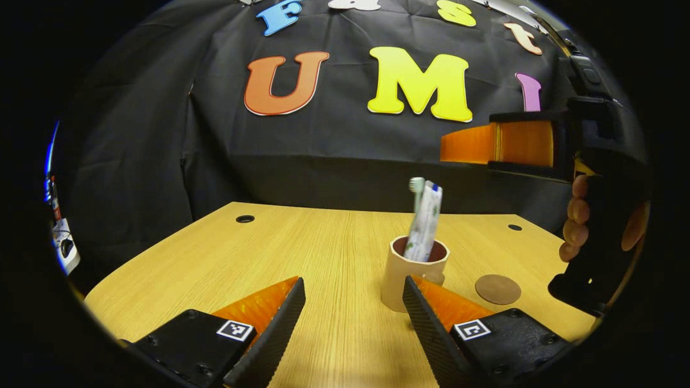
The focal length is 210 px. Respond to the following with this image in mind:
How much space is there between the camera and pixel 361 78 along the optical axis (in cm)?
55.7

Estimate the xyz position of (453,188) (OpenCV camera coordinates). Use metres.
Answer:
(0.347, -0.023, 0.589)

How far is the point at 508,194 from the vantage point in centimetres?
57.3

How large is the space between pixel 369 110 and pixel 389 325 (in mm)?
602

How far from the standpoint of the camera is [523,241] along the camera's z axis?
38.2cm

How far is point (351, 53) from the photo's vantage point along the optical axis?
0.541 meters

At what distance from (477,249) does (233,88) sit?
92.8cm

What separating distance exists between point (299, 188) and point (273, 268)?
361mm

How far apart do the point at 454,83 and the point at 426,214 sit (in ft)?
2.096

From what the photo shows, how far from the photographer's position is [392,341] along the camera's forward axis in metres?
0.165

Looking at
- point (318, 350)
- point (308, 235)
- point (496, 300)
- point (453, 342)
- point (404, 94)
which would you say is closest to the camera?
point (453, 342)

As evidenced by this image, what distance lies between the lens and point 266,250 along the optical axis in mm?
353

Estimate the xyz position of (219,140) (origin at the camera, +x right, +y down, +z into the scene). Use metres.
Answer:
(-0.443, -0.215, 0.594)

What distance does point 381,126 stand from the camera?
1.886 feet

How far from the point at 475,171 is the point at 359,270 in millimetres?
535

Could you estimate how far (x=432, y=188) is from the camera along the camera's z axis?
19.1cm

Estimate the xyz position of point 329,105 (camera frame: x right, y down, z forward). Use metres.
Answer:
(-0.052, -0.312, 0.574)

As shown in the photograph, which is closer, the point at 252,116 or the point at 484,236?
the point at 484,236

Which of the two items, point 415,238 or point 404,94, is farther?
point 404,94

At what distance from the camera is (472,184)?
58.2 centimetres

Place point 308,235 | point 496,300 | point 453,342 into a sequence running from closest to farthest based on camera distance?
point 453,342 < point 496,300 < point 308,235

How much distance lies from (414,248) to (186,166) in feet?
2.630

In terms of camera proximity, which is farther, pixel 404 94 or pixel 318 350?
pixel 404 94
